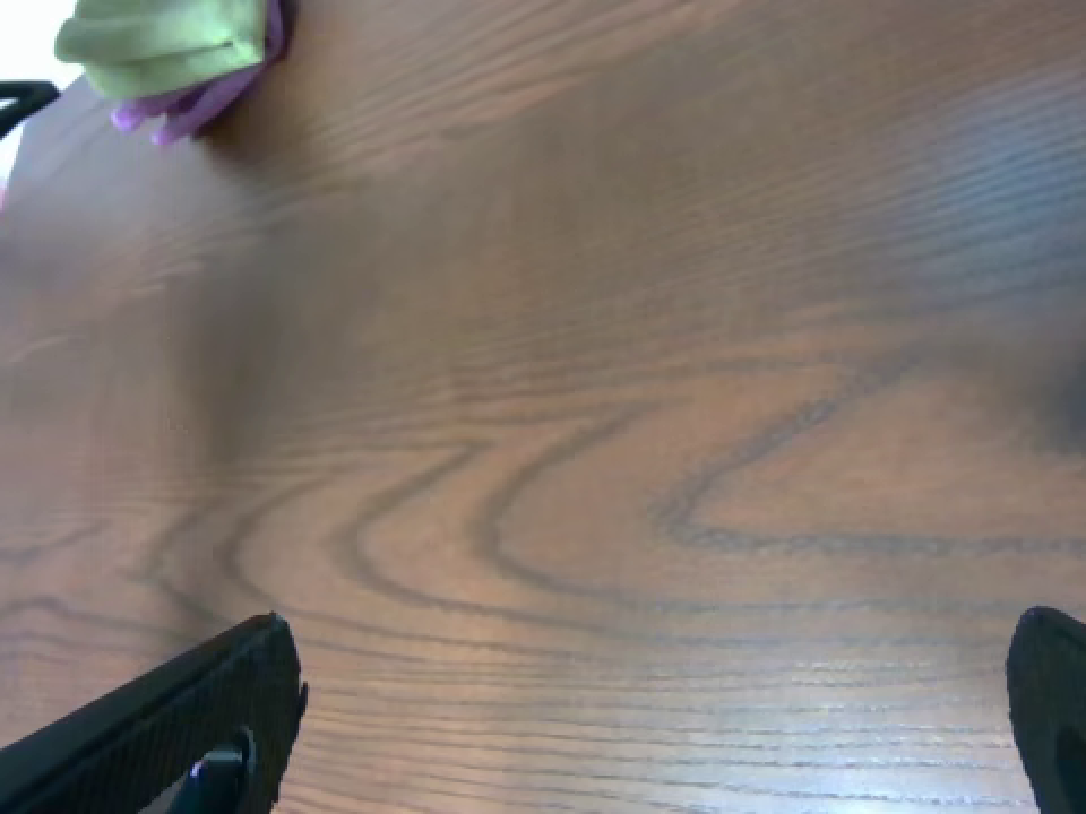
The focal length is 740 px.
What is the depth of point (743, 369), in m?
0.278
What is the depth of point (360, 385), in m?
0.402
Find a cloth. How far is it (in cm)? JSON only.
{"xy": [152, 46], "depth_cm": 52.1}
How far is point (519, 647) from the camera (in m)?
0.304
